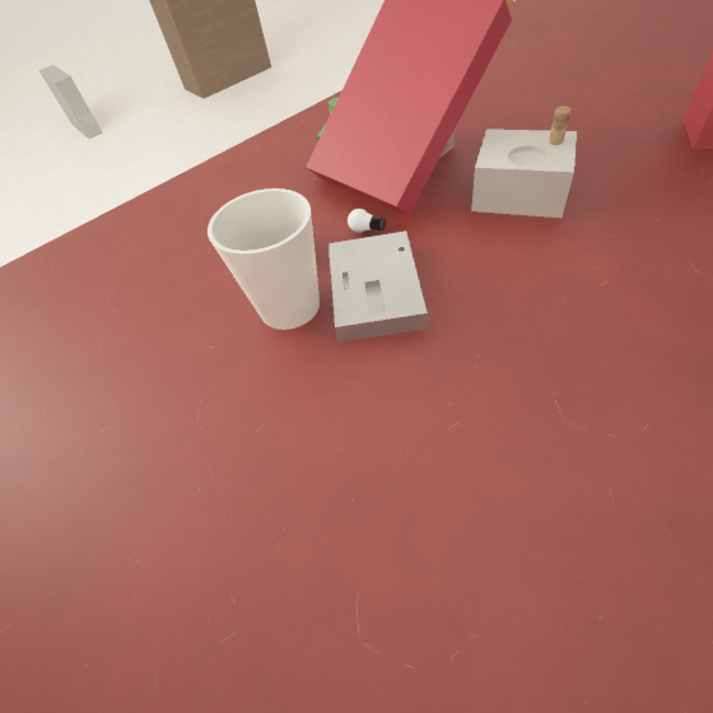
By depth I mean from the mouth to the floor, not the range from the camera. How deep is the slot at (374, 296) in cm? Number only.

0.6

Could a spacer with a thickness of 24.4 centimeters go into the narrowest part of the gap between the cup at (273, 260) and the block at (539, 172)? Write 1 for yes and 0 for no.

0

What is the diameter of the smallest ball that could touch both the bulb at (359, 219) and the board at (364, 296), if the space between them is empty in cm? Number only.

1.9

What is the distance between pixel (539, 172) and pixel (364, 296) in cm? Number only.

18.4

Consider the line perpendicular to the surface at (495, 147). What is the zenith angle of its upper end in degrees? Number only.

0

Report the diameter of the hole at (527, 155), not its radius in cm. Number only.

3.3

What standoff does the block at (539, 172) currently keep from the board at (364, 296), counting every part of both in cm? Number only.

7.7

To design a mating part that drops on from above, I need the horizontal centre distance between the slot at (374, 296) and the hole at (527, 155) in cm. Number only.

19.0

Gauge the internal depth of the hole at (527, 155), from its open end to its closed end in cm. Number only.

0.5

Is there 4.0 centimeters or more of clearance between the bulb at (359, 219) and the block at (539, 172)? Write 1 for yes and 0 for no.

1

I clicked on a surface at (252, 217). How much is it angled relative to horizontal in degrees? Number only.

83

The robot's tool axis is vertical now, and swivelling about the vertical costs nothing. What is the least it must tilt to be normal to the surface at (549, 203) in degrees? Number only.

90

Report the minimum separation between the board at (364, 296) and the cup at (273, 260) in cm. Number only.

1.1

